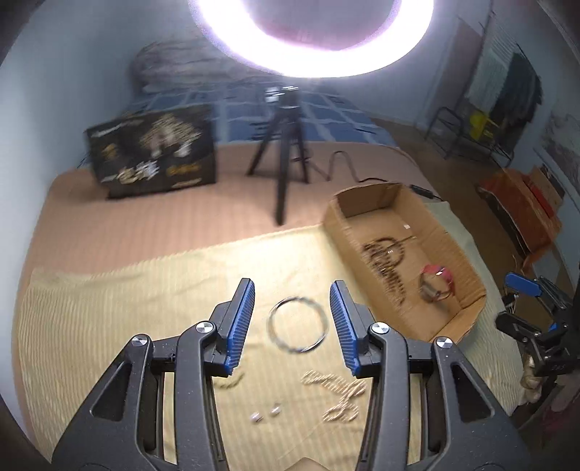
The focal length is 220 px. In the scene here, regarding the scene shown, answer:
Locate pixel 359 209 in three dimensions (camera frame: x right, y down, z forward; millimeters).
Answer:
(117, -33, 366)

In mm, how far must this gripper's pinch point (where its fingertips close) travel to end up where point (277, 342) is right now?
141

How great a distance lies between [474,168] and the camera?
60.36 inches

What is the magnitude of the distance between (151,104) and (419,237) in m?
0.969

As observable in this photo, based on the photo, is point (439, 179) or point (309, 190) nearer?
point (309, 190)

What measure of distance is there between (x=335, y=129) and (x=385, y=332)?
2.172 feet

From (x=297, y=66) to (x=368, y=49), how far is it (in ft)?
0.286

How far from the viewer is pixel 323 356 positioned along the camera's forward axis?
0.228 m

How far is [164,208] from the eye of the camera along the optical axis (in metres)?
0.332

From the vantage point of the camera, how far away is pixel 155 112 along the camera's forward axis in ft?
0.841

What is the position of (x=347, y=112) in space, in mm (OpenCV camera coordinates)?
(225, -456, 772)

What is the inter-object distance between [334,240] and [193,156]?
0.258 metres

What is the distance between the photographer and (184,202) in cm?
34.8

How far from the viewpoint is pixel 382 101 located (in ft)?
5.151

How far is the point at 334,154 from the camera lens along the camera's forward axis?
0.503 metres

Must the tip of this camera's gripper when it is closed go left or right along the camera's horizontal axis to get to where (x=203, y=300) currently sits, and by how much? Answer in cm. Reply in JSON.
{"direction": "left", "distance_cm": 10.6}

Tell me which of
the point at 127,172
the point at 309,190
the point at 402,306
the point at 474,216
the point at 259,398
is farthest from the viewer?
the point at 474,216

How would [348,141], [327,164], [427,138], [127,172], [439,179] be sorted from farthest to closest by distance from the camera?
[427,138]
[439,179]
[348,141]
[327,164]
[127,172]

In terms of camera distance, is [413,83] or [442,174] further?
[413,83]

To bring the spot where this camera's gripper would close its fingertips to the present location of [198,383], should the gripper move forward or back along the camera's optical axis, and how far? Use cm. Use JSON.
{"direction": "back", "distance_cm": 8.2}

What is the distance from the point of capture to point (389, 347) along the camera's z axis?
0.204 ft

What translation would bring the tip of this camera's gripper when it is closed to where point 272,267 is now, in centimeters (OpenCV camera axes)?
(-2.4, 1.7, 16.4)

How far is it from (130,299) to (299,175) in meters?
0.365

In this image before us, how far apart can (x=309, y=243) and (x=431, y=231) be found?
21.4 centimetres

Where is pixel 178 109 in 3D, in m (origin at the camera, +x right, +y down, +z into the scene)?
(-0.165, -0.176, 0.267)

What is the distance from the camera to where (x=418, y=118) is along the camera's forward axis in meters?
1.721

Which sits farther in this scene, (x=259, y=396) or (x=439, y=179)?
(x=439, y=179)
